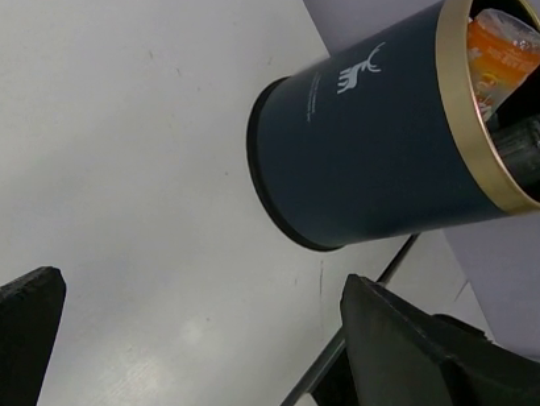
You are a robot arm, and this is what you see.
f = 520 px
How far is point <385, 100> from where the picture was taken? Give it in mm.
I'd say 485 millimetres.
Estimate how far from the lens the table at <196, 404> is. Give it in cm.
That's 49.7 centimetres.
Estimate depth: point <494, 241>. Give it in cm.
Point <494, 241> sits about 82.6 centimetres away.
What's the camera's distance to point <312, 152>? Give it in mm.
Roughly 547 millimetres from the viewpoint.
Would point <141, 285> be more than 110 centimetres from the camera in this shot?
No
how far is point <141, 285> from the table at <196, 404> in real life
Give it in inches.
The distance is about 5.1 inches.
